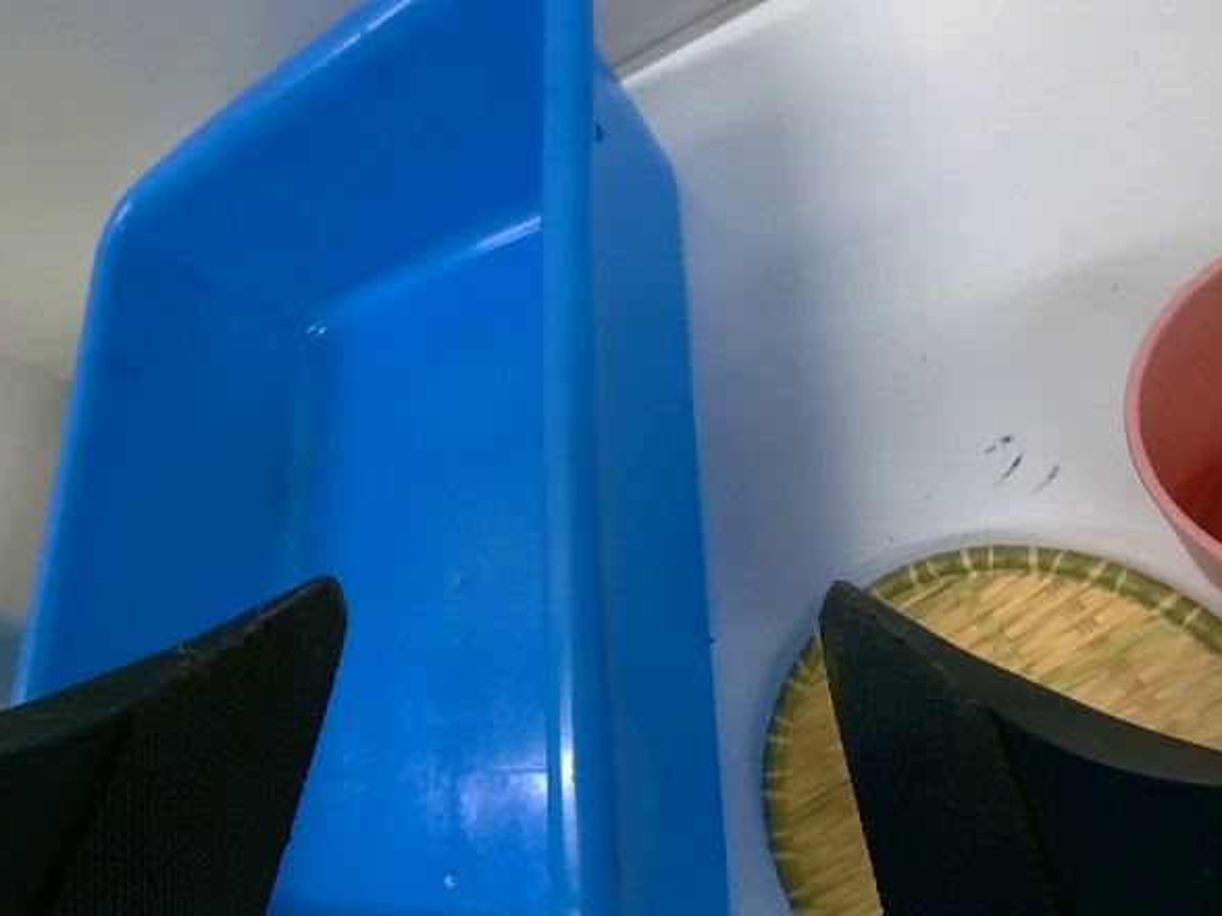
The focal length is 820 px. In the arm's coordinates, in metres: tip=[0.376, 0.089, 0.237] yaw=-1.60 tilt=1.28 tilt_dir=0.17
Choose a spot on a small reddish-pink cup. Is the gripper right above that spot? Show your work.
Small reddish-pink cup: at (1191, 400)
Going straight down, the gripper lands at: (916, 701)
Error right in the image ≈ 0.105 m
Error up in the image ≈ 0.068 m
Image right, in the arm's axes = (cos(yaw), sin(yaw)) = (cos(-1.60), sin(-1.60)) = (-0.029, -1.000)
Image up, in the arm's axes = (-sin(yaw), cos(yaw)) = (1.000, -0.029)
Move = error right × image right + error up × image up = 0.105 × (-0.029, -1.000) + 0.068 × (1.000, -0.029) = (0.065, -0.107) m
Goal = tip + move = (0.376, 0.089) + (0.065, -0.107) = (0.441, -0.018) m
Length of the move = √(0.065² + (-0.107)²) = 0.125 m
Lined up (within 0.02 m)? 0.125 ≥ 0.02, so no
